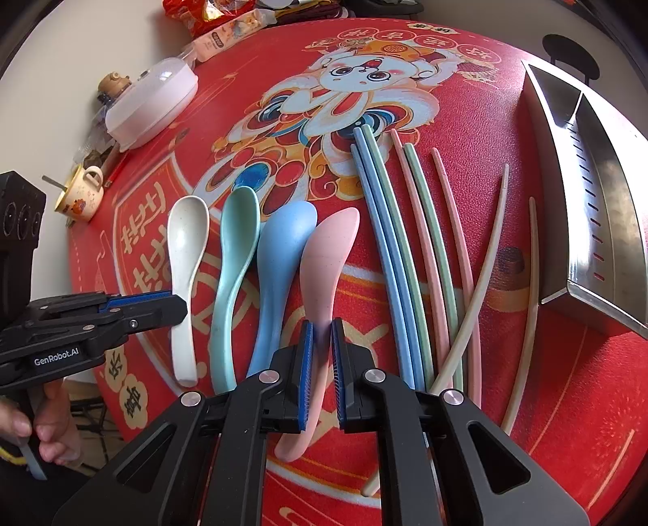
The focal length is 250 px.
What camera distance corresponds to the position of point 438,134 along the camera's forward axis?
16.5 centimetres

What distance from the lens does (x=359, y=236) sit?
15.3 centimetres

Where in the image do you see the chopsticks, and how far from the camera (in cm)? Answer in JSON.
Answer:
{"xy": [409, 259], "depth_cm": 13.3}

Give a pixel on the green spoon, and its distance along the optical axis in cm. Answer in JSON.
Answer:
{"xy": [235, 251], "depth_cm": 16.0}

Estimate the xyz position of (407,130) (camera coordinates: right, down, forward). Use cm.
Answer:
(7.3, -11.6, 17.5)

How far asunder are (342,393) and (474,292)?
0.290ft

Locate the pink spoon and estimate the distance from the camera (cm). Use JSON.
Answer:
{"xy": [324, 259], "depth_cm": 12.4}

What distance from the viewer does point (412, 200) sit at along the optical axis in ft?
0.48

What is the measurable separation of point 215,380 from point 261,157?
0.18m

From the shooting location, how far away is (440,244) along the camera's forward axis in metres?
0.13

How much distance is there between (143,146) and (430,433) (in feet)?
1.76

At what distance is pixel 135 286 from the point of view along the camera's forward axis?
201 millimetres

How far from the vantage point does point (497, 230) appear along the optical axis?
11.8 cm

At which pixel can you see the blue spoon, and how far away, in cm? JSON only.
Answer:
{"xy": [283, 259], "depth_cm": 14.3}

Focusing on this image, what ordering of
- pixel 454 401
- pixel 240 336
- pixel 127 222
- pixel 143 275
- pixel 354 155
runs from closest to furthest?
pixel 454 401, pixel 240 336, pixel 354 155, pixel 143 275, pixel 127 222

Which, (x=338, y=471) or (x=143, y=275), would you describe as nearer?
(x=338, y=471)

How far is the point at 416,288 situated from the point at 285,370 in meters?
0.08

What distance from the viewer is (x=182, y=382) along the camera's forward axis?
13.8 cm

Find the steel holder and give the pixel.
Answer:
(599, 210)

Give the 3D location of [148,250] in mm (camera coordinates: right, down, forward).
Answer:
(-175, -20, 212)

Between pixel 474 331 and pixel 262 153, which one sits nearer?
pixel 474 331

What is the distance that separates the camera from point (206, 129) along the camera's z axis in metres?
0.27

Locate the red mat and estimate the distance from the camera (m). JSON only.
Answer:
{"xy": [501, 403], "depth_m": 0.094}
